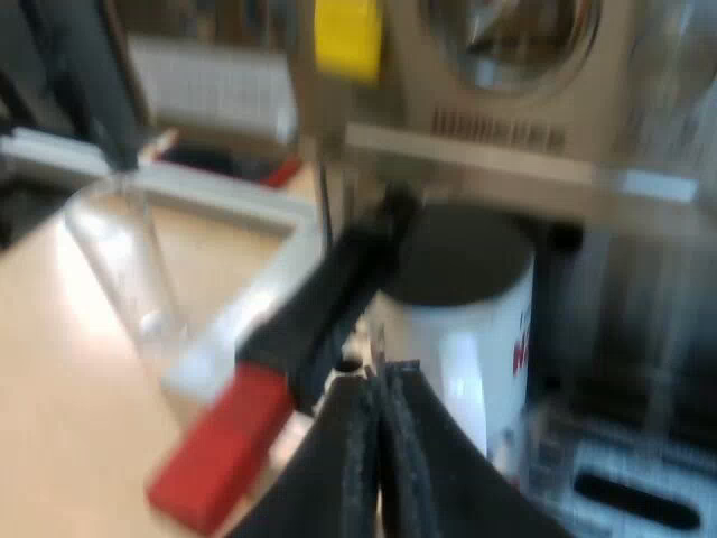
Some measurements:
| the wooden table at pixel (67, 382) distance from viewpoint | 49 centimetres |
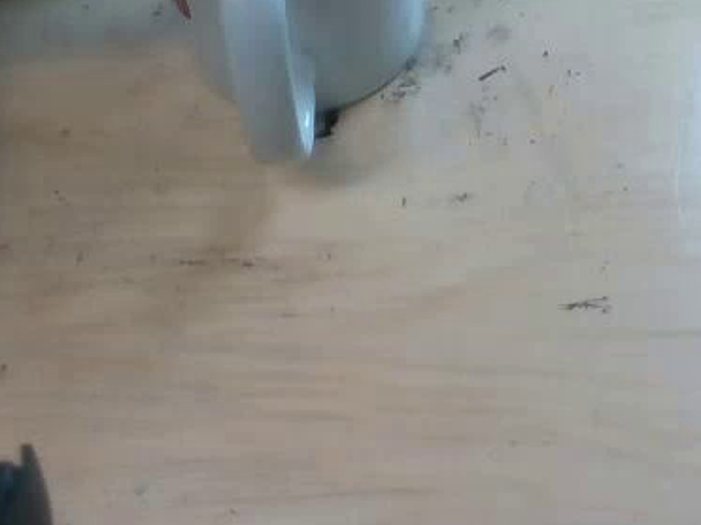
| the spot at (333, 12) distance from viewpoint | 34 centimetres |
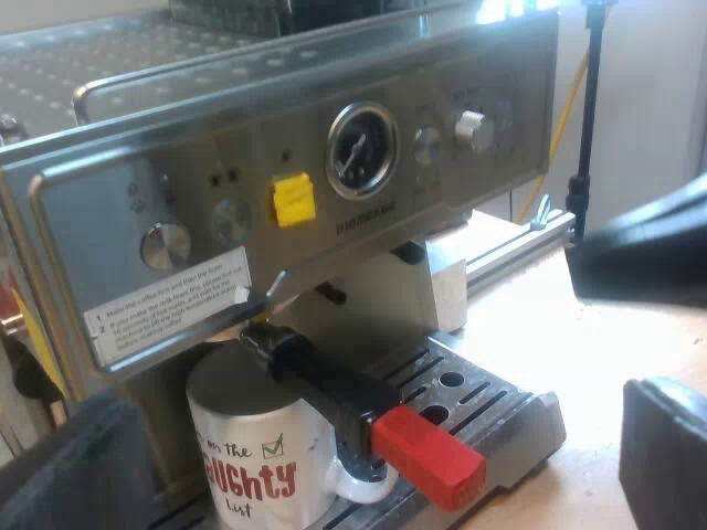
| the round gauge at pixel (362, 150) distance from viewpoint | 32 centimetres |
